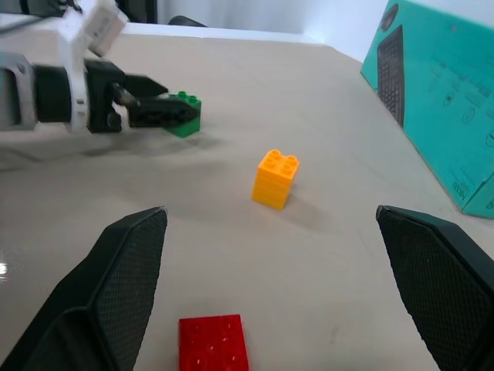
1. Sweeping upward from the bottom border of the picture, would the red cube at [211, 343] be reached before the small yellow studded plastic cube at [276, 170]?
yes
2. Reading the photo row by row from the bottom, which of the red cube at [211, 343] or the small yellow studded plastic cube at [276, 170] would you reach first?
the red cube
